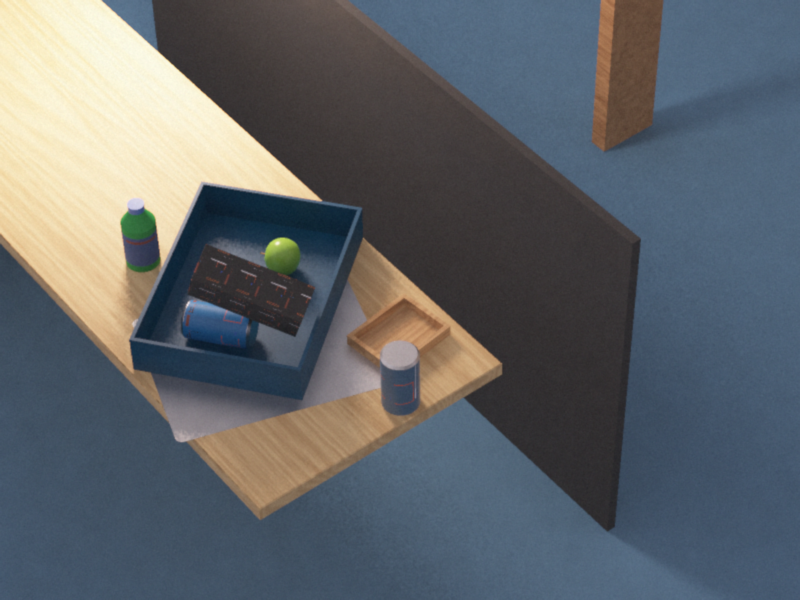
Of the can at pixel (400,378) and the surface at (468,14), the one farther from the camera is the surface at (468,14).
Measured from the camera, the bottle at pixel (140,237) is 12.8 ft away.
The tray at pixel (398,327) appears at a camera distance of 12.7 ft.
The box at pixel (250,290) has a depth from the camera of 12.2 ft.
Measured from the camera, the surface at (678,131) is 17.1 ft away.
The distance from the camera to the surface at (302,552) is 14.4 ft.
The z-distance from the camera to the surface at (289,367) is 12.1 ft.
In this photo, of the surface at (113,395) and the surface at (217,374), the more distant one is the surface at (113,395).
